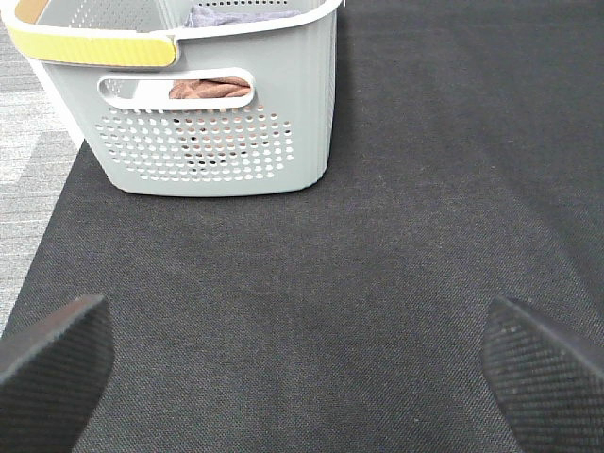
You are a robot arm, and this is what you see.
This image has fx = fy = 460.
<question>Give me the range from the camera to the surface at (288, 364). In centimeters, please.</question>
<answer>36.0 cm or so.</answer>
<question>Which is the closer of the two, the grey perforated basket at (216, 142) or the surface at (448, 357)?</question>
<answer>I'd say the surface at (448, 357).</answer>
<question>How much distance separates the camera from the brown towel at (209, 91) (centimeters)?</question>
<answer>Roughly 46.3 cm.</answer>
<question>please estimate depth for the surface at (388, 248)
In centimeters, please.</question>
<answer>42.2 cm from the camera.</answer>
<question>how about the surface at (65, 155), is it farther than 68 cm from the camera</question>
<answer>yes</answer>
